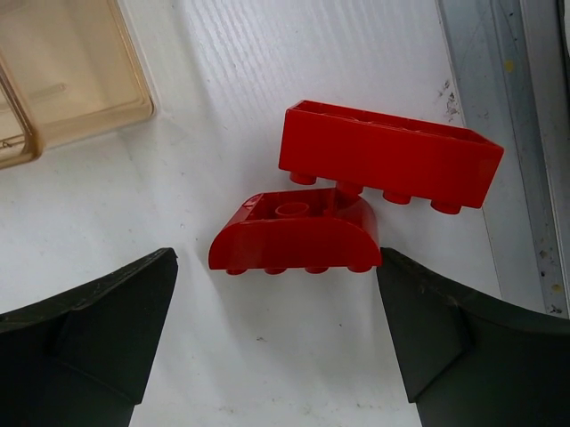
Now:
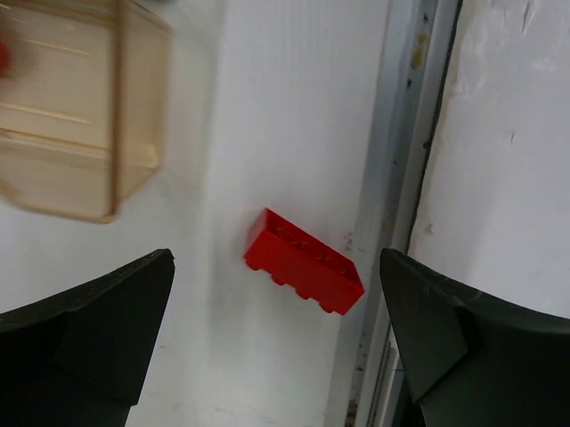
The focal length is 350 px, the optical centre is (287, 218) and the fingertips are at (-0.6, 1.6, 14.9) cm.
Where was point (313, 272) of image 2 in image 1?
[398, 151]
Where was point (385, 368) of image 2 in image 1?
out of view
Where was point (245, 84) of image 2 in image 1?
out of view
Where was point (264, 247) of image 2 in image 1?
[304, 138]
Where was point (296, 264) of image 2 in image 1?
[365, 149]
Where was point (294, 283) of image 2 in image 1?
[377, 182]
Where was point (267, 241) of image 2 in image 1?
[304, 124]
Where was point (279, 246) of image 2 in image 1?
[329, 129]
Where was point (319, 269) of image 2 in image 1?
[409, 144]
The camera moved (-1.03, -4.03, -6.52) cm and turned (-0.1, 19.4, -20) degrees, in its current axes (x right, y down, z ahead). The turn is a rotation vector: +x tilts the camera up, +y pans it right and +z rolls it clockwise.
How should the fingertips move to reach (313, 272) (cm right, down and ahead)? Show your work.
Same point in image 1: (398, 151)
Lens distortion: small
Without the rotation = (398, 151) rotated by (0.1, -19.4, 20) degrees = (293, 174)
Shift in y = 174 - 272 = -98 px
Pixels from centre = 174 - 218 = -44 px
Depth = (focal length · move down - pixels from centre · move ahead) / shift = (350 · (-4.03) - (-44) · (-6.52)) / (-98) = (-1410.5 - 286.88) / (-98) = -1697.38 / (-98) = 17.3 cm
Right of the camera = (x - centre x) · depth / focal length = (313 - 287) · 17.3 / 350 = 1.3 cm
Down from the camera = (y - centre y) · depth / focal length = (272 - 218) · 17.3 / 350 = 2.7 cm
Offset = (right, down, depth) - fingertips = (1.3, 2.7, 17.3) - (-0.6, 1.6, 14.9) = (1.9, 1.1, 2.4) cm
Between the fingers? no
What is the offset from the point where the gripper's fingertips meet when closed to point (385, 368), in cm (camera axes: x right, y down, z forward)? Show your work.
Same point in image 1: out of view, so can't triangulate
Depth ≈ 26.1 cm
Right of the camera = (x - centre x) · depth / focal length = (385 - 287) · 26.1 / 350 = 7.3 cm
Down from the camera = (y - centre y) · depth / focal length = (368 - 218) · 26.1 / 350 = 11.2 cm
Offset = (right, down, depth) - fingertips = (7.3, 11.2, 26.1) - (-0.6, 1.6, 14.9) = (7.9, 9.6, 11.2) cm
Between the fingers? no
